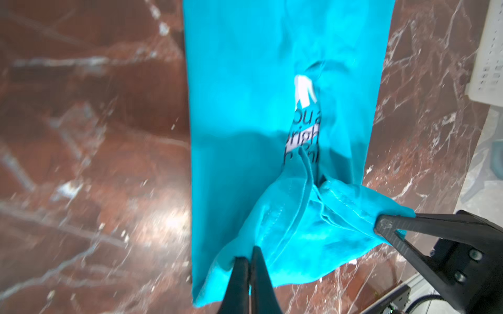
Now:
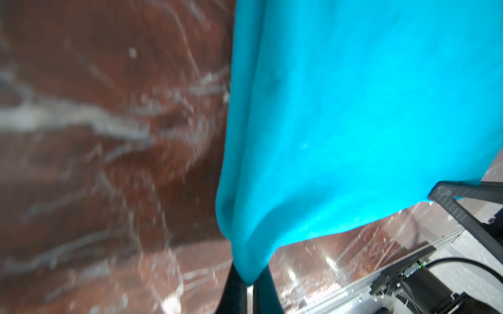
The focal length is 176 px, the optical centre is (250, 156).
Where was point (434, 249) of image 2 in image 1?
[407, 289]
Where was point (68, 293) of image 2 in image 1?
out of view
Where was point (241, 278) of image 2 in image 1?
on the gripper
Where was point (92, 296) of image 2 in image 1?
out of view
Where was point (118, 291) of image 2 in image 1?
out of view
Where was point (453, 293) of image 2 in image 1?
out of view
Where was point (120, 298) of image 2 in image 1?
out of view
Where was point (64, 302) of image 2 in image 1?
out of view
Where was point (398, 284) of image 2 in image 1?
out of view
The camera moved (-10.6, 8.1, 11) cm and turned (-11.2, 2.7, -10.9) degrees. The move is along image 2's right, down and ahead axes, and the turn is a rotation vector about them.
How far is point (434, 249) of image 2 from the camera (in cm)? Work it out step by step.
In image 1: (407, 289)
Lens distortion: small, but non-square pixels can throw off triangulation
Depth ≈ 39.2 cm
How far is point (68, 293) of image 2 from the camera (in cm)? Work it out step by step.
In image 1: out of view, so can't triangulate
Depth ≈ 7.8 cm
